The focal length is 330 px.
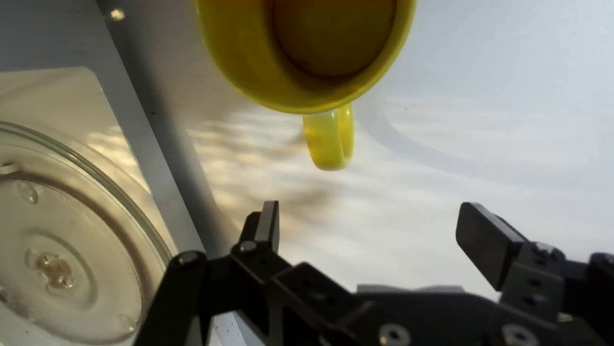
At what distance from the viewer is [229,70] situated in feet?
0.43

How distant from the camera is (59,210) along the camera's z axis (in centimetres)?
25.1

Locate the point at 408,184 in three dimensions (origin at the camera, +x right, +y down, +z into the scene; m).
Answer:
(0.075, 0.008, 0.229)

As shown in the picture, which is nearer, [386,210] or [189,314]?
[189,314]

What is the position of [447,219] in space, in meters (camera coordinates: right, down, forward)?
(0.103, 0.033, 0.232)

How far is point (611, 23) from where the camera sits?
0.17 meters

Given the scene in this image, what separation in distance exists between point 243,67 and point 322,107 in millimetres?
45

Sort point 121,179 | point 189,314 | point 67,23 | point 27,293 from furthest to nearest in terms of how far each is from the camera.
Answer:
point 27,293 → point 121,179 → point 67,23 → point 189,314

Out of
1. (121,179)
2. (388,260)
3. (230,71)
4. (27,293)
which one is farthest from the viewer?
(27,293)

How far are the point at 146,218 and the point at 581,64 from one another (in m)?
0.28

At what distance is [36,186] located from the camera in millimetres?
248

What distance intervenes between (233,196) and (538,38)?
0.23 metres

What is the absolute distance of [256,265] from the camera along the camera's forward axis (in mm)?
104

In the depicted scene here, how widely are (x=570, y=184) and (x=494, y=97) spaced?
0.07 meters

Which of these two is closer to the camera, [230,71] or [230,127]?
[230,71]

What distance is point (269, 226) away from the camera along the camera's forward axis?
129 mm

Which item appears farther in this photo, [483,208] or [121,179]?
[121,179]

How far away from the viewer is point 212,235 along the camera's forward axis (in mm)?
285

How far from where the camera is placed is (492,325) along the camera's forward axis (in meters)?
0.07

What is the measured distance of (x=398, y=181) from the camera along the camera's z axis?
230 mm

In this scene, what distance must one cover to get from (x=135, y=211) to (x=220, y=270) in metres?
0.14

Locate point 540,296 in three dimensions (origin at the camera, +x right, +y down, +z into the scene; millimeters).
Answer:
(61, 32, 84)

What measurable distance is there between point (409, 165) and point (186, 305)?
17.7 centimetres
